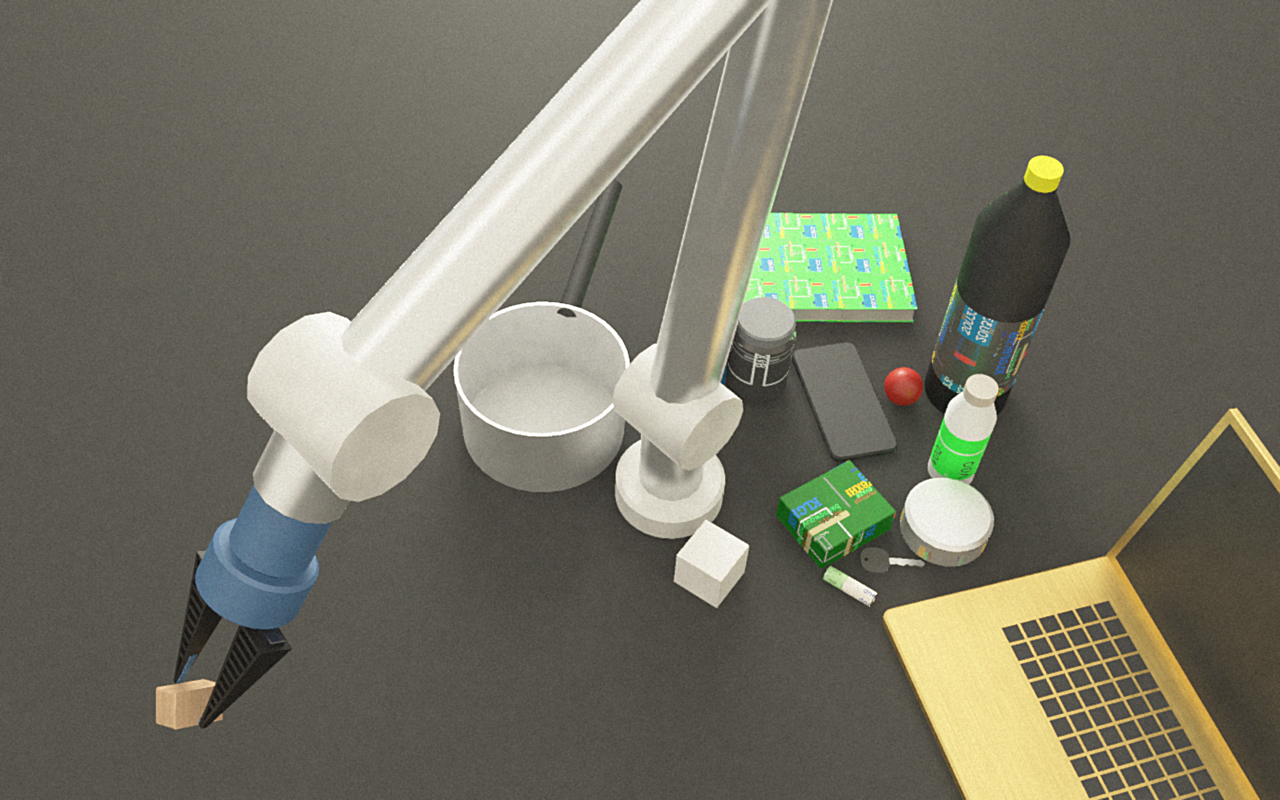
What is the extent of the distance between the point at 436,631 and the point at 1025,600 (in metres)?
0.548

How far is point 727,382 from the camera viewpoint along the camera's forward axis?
1.393 metres

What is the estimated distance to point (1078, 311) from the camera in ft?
4.886

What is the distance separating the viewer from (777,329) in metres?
1.318

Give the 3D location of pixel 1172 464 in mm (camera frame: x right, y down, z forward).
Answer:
(548, 66, 1358)

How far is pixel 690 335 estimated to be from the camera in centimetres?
110.3

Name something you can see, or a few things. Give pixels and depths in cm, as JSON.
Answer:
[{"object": "battery", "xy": [850, 586], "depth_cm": 123.7}, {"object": "cube", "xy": [711, 563], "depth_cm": 120.6}]

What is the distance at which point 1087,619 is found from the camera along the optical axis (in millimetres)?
1224

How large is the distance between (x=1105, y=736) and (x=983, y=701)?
0.107m

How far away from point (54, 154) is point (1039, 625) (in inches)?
48.86

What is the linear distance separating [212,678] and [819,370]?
678 millimetres

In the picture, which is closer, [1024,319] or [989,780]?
[989,780]

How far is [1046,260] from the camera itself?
47.34 inches

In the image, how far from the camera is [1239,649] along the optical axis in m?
1.122

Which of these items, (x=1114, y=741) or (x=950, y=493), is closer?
(x=1114, y=741)

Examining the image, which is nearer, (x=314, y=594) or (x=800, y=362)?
(x=314, y=594)

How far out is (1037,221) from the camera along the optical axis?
118.6 centimetres

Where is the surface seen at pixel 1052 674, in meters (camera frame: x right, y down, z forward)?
(0.371, 0.247, 1.189)
